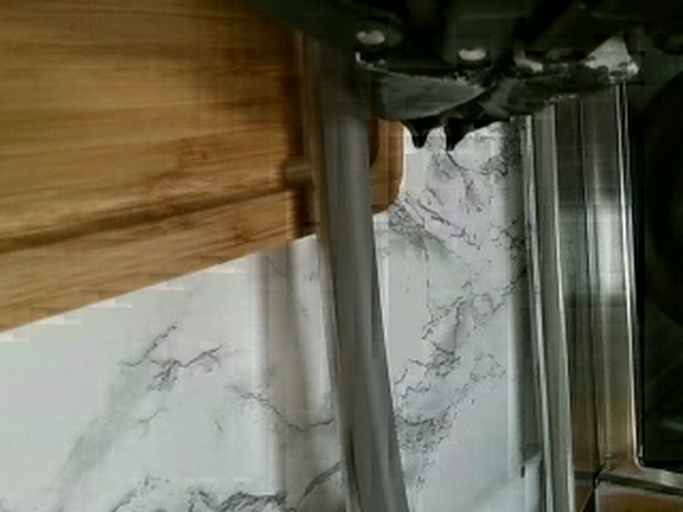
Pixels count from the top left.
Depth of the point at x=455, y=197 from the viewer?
29.8 cm

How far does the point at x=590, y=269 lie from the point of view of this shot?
32.3 cm

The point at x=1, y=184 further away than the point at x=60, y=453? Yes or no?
no

